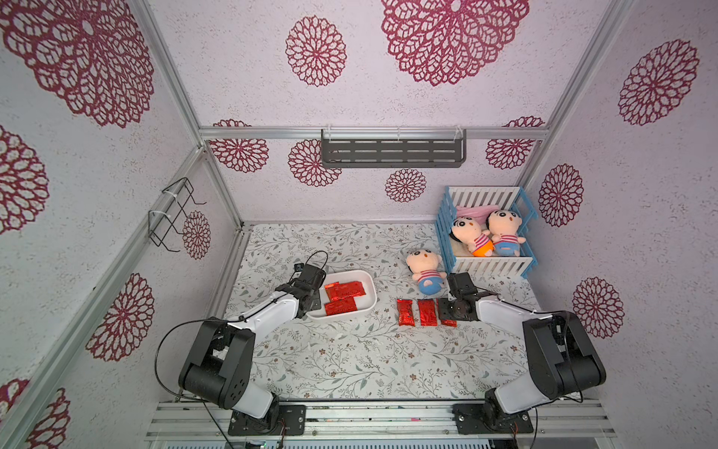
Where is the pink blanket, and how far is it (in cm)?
(480, 214), 111.7 cm
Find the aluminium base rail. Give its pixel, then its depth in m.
(175, 420), 0.765 m
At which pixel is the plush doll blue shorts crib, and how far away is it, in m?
(503, 225), 1.020 m
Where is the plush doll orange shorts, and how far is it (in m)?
(468, 231), 1.030 m
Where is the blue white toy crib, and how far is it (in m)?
(510, 197), 1.104 m
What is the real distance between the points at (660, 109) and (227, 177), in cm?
128.8
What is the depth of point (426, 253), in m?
1.013
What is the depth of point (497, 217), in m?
1.020
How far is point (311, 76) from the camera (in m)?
0.835
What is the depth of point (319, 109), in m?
0.912
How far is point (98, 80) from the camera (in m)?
0.603
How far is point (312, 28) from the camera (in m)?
0.746
